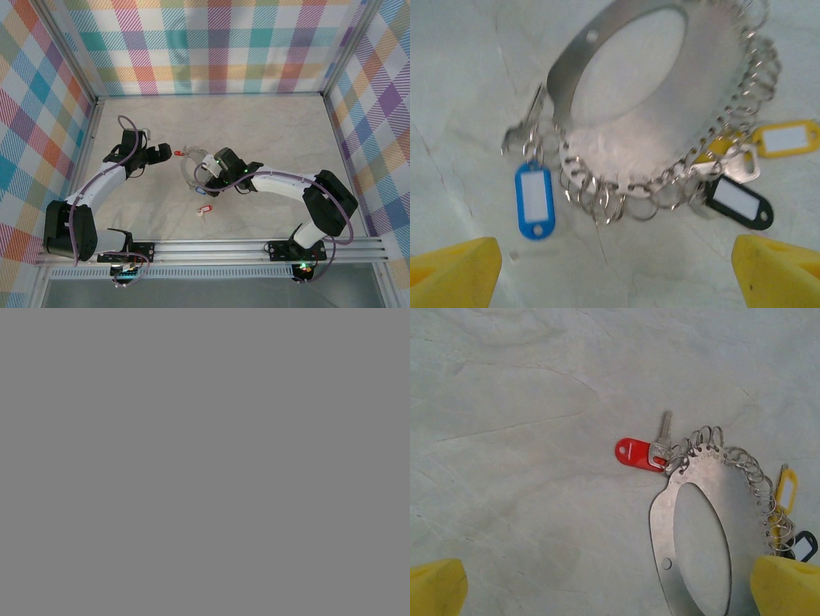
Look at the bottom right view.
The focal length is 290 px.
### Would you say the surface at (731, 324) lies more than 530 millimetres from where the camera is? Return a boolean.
false

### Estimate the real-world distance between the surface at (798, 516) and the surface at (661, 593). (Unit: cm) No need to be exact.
~17 centimetres

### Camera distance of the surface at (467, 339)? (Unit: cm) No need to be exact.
~20 centimetres

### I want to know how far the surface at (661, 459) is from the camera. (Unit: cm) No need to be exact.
~24 centimetres

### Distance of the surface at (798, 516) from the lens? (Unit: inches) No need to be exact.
~11 inches

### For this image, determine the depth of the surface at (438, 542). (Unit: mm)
~168 millimetres

